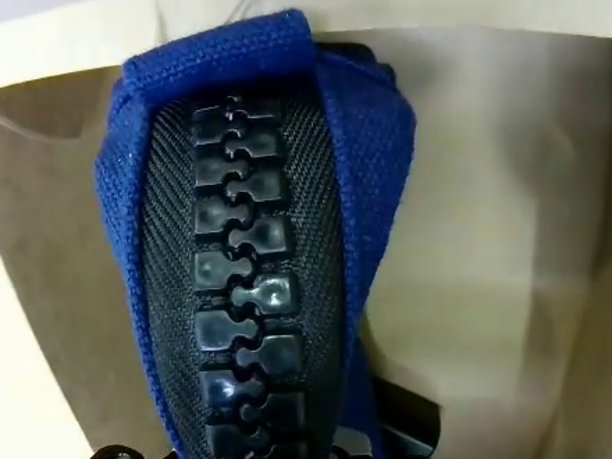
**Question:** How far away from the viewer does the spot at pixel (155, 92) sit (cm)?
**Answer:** I'd say 7.2cm.

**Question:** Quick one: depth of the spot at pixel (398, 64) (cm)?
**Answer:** Roughly 16.4cm from the viewpoint.

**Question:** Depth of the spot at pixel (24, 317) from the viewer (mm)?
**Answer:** Maybe 144mm.

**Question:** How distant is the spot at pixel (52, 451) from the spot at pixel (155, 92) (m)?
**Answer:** Close to 0.178m.

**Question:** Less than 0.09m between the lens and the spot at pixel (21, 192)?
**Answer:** No.

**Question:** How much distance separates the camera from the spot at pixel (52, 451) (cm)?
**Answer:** That's 18.0cm.

